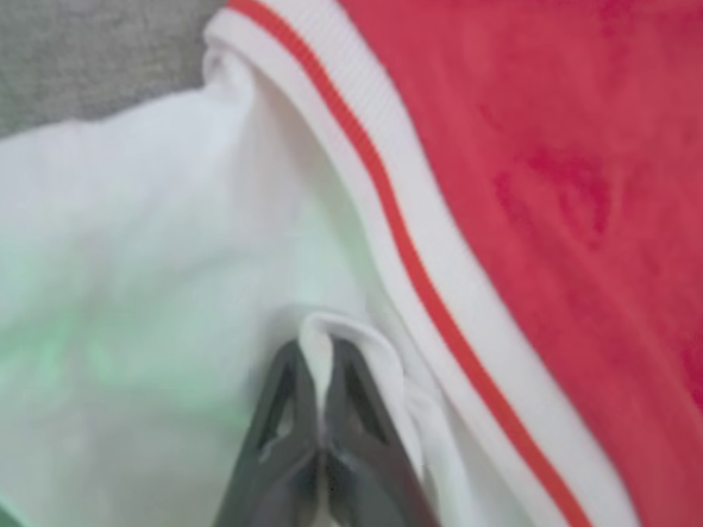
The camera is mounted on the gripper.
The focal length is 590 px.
Length of the straight line joining point (x=278, y=496) and point (x=51, y=383)?
(A) 2.3 cm (B) 1.2 cm (C) 4.3 cm (D) 7.9 cm
=> (C)
Is it point (x=278, y=496) or point (x=513, y=131) that's farther from the camera?
(A) point (x=278, y=496) (B) point (x=513, y=131)
=> (B)
the camera and point (x=2, y=295) less than 20 cm apart?
(A) No (B) Yes
=> (B)
Kindly provide the distance between point (x=57, y=471) and point (x=513, y=131).
(A) 9.5 cm (B) 19.8 cm
=> (A)
What's the distance between point (x=2, y=295) and point (x=124, y=443)?
(A) 2.9 cm (B) 6.2 cm
=> (A)
How far back from the lens is point (x=51, y=383)?
(A) 8.6 cm (B) 5.3 cm
=> (A)
I need to know: is point (x=41, y=264) over 20 cm from the camera?
(A) No (B) Yes
=> (A)
What's the camera depth reading for point (x=57, y=471)?
(A) 8.6 cm (B) 4.5 cm (C) 16.2 cm (D) 30.5 cm
=> (A)
